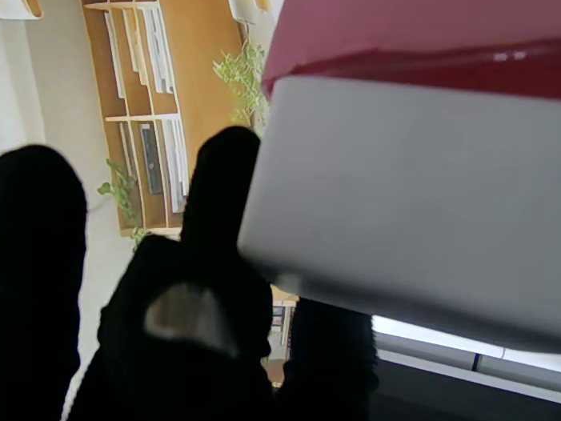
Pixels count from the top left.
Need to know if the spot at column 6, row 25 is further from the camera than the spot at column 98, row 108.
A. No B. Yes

A.

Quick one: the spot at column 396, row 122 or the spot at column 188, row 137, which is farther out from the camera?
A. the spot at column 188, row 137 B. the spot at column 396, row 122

A.

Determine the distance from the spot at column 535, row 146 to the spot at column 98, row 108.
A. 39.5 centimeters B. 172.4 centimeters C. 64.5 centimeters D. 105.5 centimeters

A.

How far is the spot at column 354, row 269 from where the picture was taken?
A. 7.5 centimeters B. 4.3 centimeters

A.

